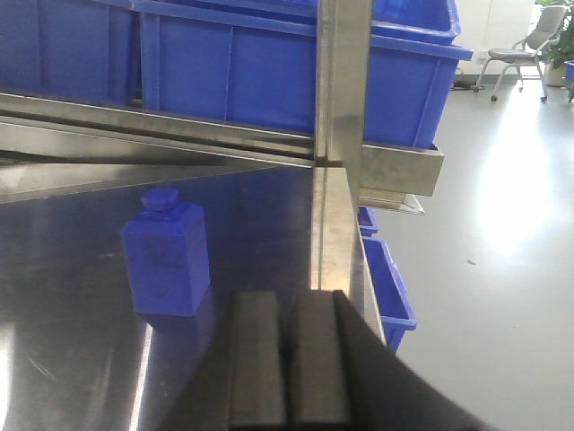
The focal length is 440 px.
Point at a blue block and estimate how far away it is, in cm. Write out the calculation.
Position in the image: (164, 240)
Edge pixels: (159, 187), (170, 314)
Size in the image = sqrt((170 - 159)**2 + (314 - 187)**2) = 127 px
Physical size ~ 9.2 cm
Distance = focal length * physical size / size in the image = 440 * 9.2 / 127 = 31.9 cm
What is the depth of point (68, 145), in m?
0.608
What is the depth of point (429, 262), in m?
1.683
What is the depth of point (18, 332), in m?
0.307
